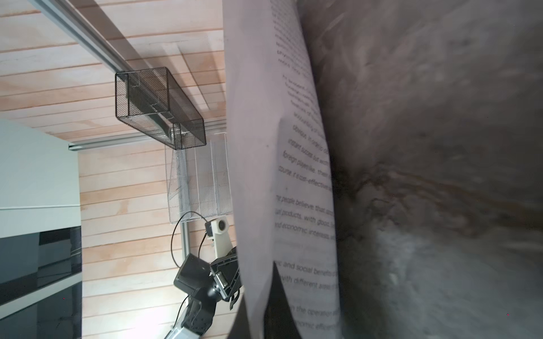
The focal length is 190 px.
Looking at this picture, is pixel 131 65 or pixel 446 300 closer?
pixel 446 300

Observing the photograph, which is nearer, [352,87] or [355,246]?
[352,87]

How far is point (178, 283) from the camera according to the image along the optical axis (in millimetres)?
429

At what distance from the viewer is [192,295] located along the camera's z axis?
1.429ft

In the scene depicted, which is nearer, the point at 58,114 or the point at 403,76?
the point at 403,76

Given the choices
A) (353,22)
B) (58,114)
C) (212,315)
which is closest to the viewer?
(353,22)

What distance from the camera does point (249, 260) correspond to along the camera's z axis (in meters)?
0.073

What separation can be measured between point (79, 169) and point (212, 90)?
79.0 cm

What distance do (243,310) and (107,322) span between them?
117.9 cm

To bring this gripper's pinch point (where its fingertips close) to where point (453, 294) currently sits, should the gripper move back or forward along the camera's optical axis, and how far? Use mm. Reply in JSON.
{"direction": "back", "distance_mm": 26}

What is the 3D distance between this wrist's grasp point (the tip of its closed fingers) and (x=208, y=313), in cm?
44.1

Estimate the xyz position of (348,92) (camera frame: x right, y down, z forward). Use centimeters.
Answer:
(5.7, -4.4, 12.0)

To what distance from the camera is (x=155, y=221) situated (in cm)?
88.0

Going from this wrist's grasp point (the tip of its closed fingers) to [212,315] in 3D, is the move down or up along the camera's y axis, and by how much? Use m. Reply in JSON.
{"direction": "down", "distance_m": 0.269}

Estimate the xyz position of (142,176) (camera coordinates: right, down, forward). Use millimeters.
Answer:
(-551, 47, 902)

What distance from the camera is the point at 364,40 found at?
3.83 inches

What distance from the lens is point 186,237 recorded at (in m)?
0.845

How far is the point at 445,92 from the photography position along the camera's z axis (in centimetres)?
6.2

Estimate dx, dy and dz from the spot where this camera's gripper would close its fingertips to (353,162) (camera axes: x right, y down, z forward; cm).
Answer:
(6.4, -5.3, 3.1)

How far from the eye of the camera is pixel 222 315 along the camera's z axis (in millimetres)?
827

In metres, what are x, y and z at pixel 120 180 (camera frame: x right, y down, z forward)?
(-0.654, 0.065, 0.905)

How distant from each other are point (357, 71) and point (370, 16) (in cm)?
2.4

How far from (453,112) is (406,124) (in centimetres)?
1.8

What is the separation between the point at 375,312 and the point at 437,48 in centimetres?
13.9

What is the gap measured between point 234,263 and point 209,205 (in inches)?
19.96

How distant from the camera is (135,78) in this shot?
0.477m

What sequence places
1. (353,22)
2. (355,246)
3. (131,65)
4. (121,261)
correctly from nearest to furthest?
(353,22) < (355,246) < (131,65) < (121,261)
